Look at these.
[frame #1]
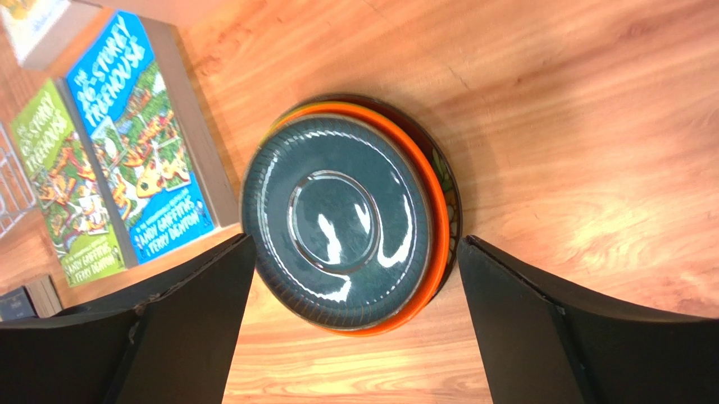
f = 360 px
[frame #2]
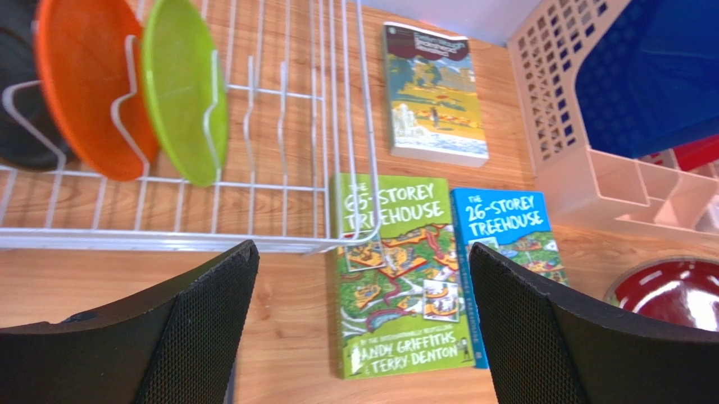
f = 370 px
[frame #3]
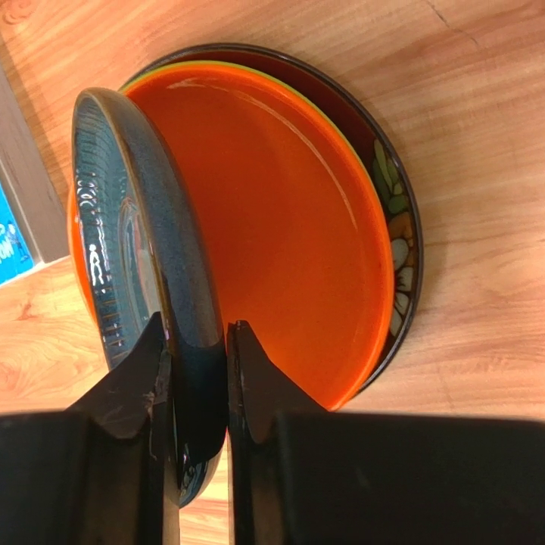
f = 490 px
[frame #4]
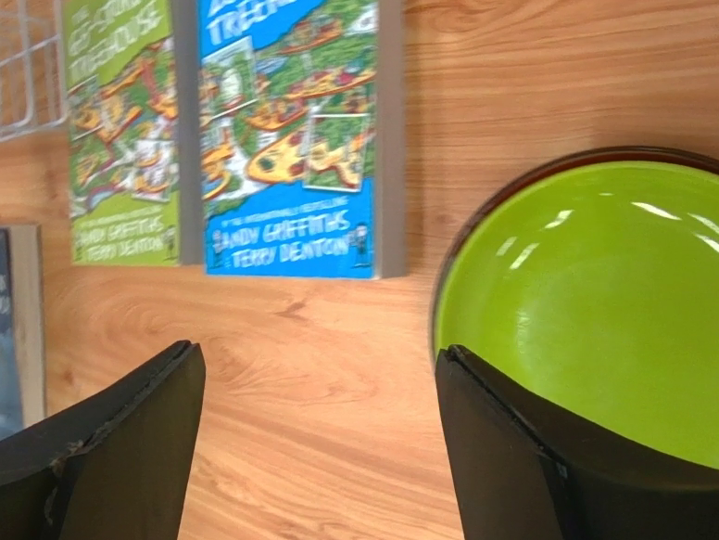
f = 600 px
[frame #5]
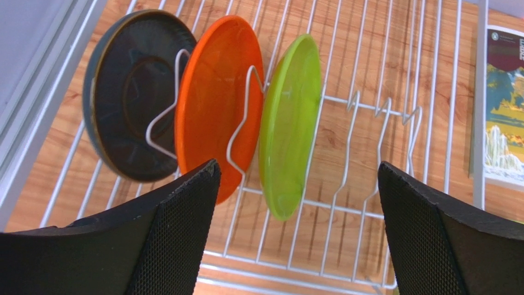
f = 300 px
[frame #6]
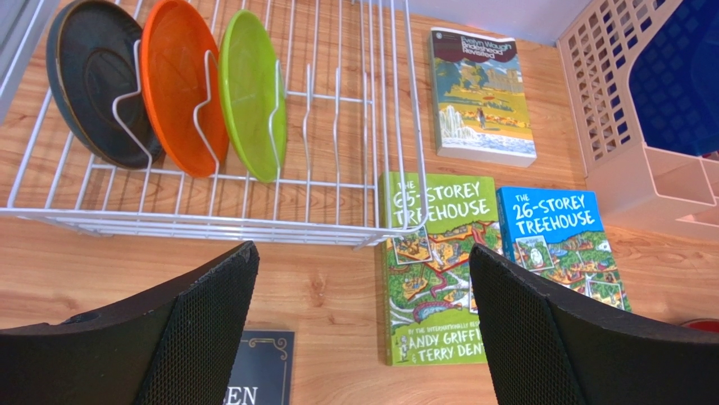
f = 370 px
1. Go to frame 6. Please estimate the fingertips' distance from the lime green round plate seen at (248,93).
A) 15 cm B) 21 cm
B
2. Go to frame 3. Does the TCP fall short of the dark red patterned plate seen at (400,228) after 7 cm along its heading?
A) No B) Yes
A
